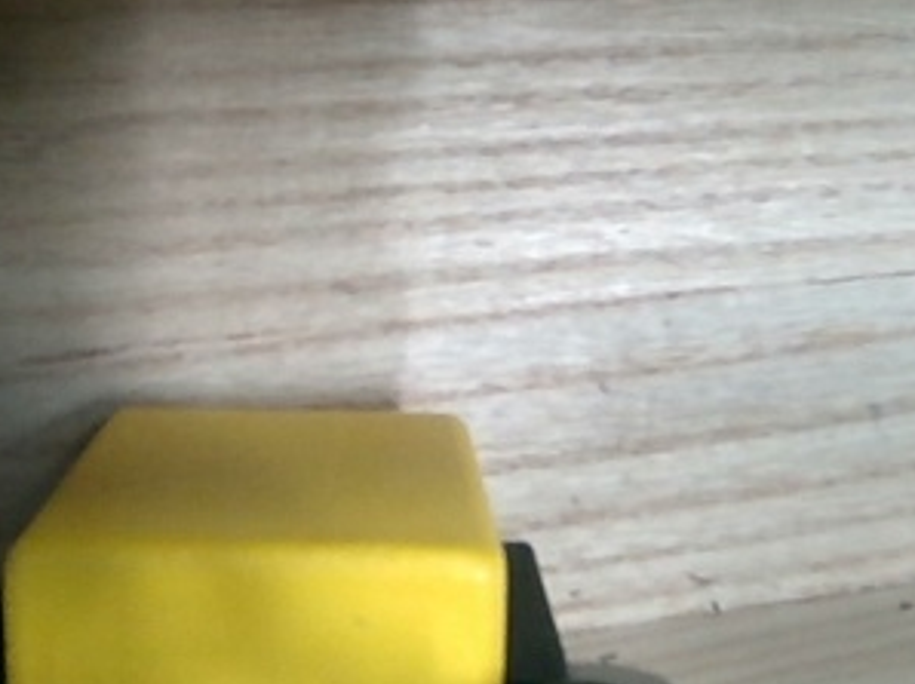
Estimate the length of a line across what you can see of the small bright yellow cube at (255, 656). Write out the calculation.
Actual size ≈ 5.1 cm
Endpoints: (7, 656), (502, 656)
Apparent size = 502 − 7 = 495 px
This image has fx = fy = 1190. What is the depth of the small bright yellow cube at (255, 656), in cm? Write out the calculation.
Distance from the camera = focal length × actual size ÷ apparent size = 1190 × 5.1 ÷ 495 = 12.3 cm
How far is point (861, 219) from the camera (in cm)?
19.1
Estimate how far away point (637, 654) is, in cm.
19.1
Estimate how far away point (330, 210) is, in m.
0.176
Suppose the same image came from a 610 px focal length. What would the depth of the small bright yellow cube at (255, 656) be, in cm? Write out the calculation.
Distance from the camera = focal length × actual size ÷ apparent size = 610 × 5.1 ÷ 495 = 6.3 cm
